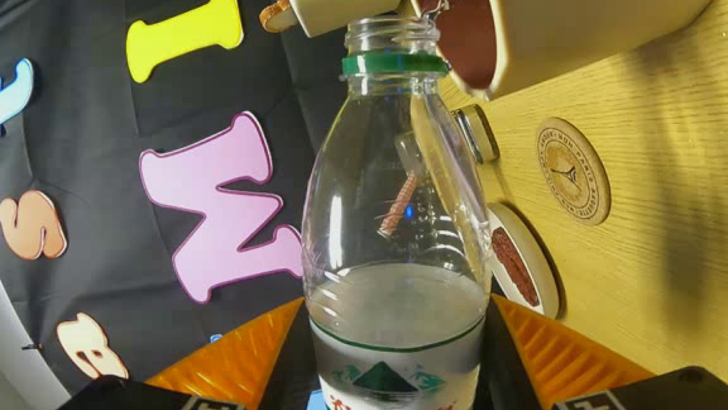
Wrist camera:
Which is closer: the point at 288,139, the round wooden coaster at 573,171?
The round wooden coaster at 573,171

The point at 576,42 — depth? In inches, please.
4.2 in

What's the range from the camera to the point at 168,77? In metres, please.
0.751 m

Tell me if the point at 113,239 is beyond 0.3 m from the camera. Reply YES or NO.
YES

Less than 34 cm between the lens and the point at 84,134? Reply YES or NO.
NO

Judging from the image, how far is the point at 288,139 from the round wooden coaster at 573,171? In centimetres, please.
53.2 cm

